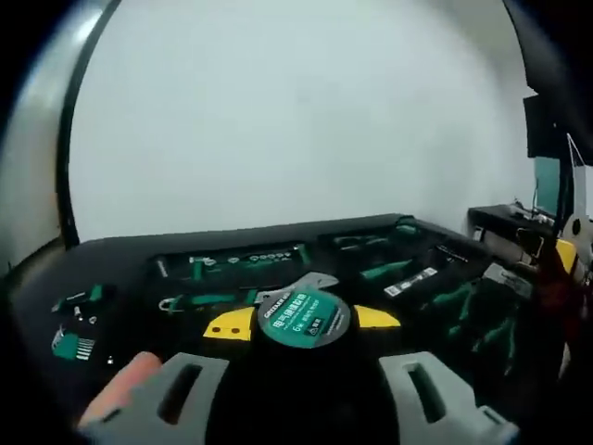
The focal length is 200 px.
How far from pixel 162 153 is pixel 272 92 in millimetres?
345

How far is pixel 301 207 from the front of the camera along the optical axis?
0.571m

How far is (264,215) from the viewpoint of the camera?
1.789ft

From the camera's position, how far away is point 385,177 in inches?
24.53

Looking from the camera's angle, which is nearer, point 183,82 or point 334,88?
point 183,82

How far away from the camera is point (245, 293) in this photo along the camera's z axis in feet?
0.633

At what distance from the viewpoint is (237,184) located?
50.0cm

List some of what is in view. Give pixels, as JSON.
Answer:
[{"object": "open black toolbox", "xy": [121, 255]}, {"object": "dark desk", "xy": [504, 222]}]

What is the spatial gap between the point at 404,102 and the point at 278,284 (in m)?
0.753

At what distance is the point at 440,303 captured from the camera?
0.532 ft

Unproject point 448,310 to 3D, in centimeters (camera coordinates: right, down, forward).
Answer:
(15.9, 9.4, 14.9)

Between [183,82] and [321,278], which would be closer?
[321,278]

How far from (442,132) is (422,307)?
861 mm

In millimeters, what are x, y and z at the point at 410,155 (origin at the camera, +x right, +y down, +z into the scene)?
(415, -252, 627)

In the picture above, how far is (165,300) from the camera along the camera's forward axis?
0.161 m

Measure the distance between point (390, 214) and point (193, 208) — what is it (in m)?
0.635

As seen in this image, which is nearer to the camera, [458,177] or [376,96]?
[376,96]

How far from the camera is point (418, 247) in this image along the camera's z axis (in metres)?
0.310
